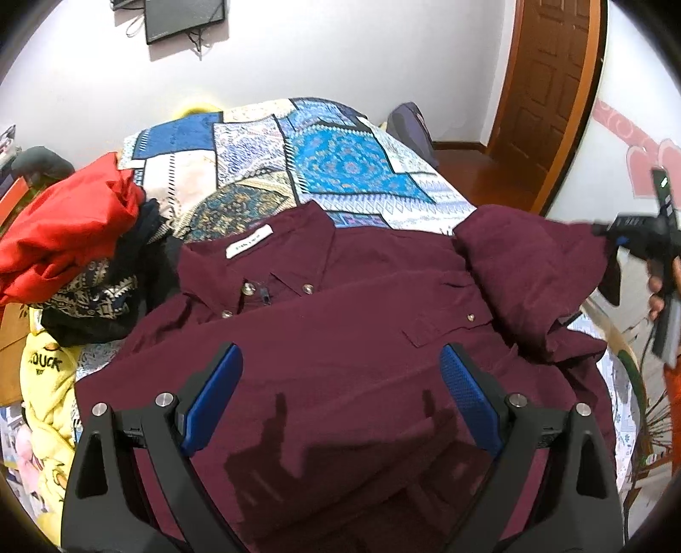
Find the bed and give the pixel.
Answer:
[341,170]

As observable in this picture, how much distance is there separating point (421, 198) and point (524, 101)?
163.6cm

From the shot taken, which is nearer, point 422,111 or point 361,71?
point 361,71

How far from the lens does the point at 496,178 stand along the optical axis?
1478 millimetres

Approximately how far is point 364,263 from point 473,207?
1.028 feet

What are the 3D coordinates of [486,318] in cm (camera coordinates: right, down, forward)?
(14.8, 4.4, 23.3)

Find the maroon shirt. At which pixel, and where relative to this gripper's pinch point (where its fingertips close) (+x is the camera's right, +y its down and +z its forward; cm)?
[341,340], offset (0.1, 1.7, 7.3)

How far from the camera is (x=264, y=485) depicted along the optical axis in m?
0.112

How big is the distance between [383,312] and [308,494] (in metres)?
0.159

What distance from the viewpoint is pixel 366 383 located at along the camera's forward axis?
173 mm

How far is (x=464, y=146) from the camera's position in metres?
1.663

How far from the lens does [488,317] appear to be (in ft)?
0.768

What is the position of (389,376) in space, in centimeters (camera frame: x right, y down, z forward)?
(3.6, 7.3, 17.7)

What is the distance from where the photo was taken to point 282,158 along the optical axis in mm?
458

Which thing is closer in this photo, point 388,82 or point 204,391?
point 204,391

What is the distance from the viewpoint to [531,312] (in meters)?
0.188

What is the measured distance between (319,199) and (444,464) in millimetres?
340

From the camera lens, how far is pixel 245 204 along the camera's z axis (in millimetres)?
349

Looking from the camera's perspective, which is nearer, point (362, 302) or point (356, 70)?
point (362, 302)
